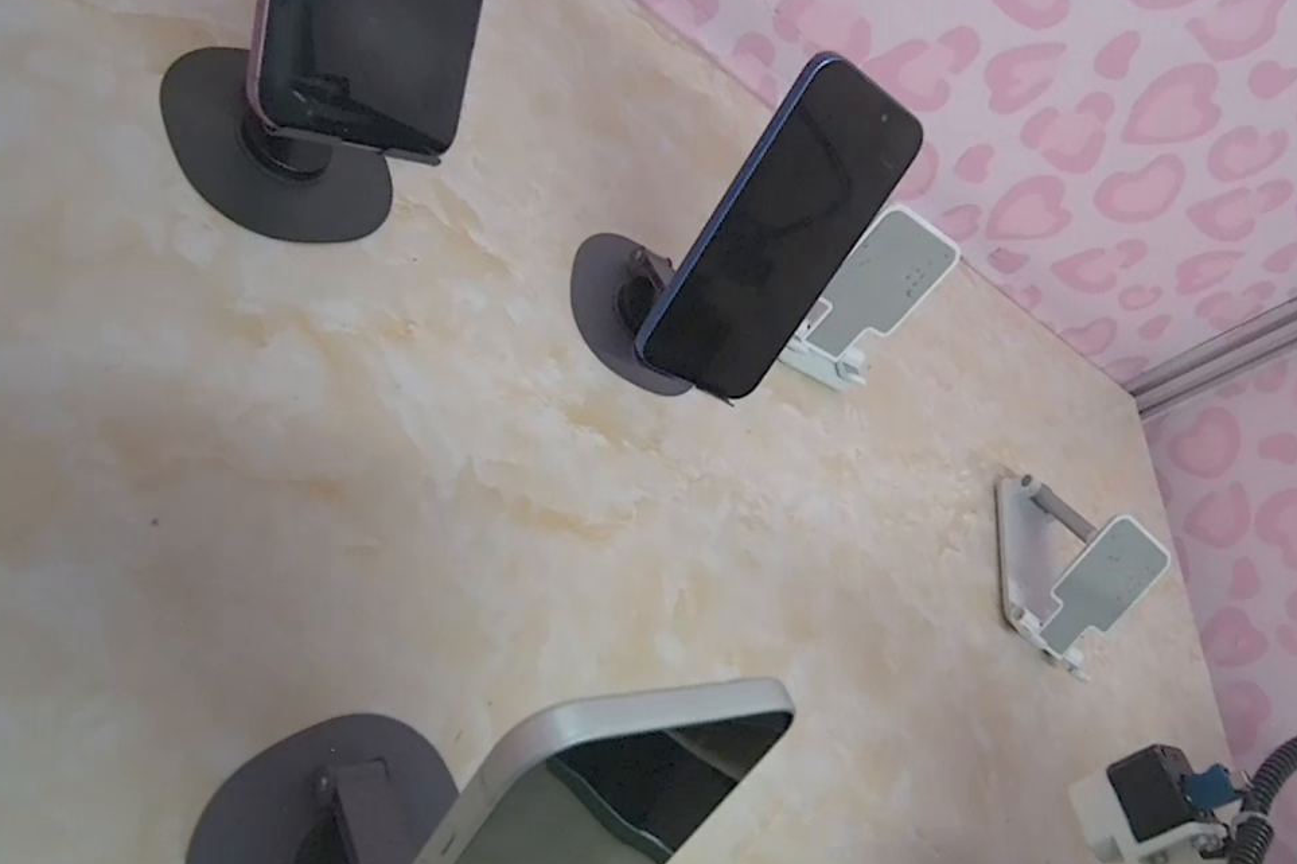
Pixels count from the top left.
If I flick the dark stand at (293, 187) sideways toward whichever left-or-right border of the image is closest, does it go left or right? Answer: left
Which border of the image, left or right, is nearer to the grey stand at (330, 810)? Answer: left
